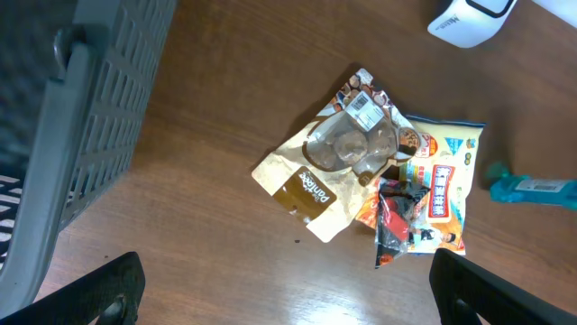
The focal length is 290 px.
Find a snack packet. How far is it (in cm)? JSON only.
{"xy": [317, 174], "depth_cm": 41.7}
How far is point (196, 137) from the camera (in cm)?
40.9
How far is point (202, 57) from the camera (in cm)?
40.2
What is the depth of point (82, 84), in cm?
13.1
